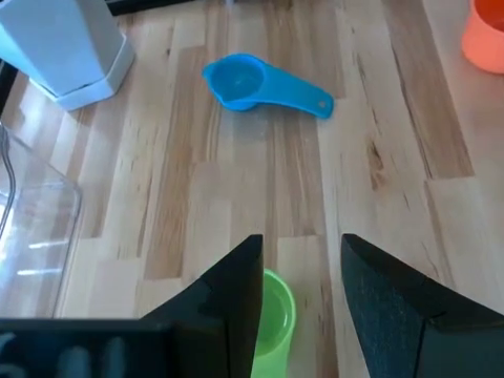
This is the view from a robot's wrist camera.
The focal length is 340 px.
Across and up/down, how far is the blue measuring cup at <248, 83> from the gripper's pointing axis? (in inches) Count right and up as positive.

-1.6, 1.6

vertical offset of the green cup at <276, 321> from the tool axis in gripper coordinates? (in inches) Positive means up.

-5.4

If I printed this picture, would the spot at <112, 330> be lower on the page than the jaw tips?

yes

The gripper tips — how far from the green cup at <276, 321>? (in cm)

18.5

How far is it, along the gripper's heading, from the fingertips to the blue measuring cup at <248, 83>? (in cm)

28.2

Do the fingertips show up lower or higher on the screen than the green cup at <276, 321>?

higher

